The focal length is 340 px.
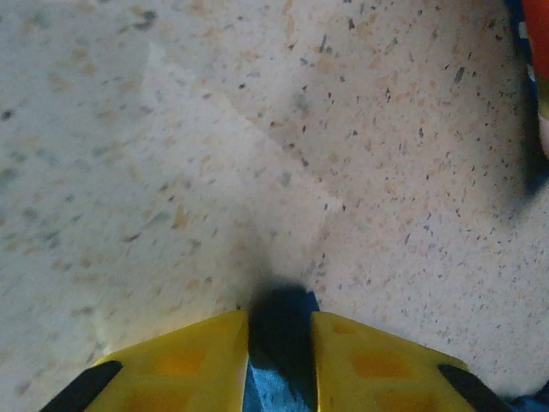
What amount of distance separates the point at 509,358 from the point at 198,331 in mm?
241

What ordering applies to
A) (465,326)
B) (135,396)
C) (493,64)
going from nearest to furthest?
(135,396) → (493,64) → (465,326)

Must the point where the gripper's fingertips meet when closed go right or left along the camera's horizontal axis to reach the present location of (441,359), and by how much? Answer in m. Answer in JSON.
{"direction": "right", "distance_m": 0.031}

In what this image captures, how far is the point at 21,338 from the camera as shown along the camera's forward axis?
66 mm

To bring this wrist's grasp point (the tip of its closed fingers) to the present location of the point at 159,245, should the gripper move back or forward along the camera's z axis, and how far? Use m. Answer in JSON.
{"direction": "back", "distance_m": 0.018}

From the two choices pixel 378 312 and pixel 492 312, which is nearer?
pixel 378 312

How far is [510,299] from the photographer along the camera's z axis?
19.0 cm

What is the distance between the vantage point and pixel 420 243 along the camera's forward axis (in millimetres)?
126

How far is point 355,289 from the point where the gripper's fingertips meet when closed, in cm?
3.5

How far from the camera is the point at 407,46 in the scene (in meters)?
0.09

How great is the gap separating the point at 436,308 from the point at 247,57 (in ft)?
0.44

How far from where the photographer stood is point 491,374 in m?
0.21

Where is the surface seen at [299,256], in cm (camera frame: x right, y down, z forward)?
(0.7, 1.5, 9.7)

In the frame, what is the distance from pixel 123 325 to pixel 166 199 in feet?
0.10

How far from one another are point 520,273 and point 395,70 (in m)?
0.16

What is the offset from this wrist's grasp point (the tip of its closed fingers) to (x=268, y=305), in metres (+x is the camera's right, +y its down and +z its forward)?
(-0.003, -0.005, 0.004)

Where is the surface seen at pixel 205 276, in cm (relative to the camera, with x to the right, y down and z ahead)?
(-1.7, 1.8, 8.3)

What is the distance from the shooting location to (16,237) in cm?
6.1

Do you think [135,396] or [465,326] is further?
[465,326]

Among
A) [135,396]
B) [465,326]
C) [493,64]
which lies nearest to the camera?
[135,396]

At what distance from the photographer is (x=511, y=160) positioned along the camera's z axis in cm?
14.1

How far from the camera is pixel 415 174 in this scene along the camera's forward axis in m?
0.11

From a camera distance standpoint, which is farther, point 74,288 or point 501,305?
point 501,305

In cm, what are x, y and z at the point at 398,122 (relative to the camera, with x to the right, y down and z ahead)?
(3.7, -2.5, 10.0)

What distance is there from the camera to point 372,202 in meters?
0.10

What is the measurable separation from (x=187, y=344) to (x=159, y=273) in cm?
1.7

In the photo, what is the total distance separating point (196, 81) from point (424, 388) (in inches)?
2.78
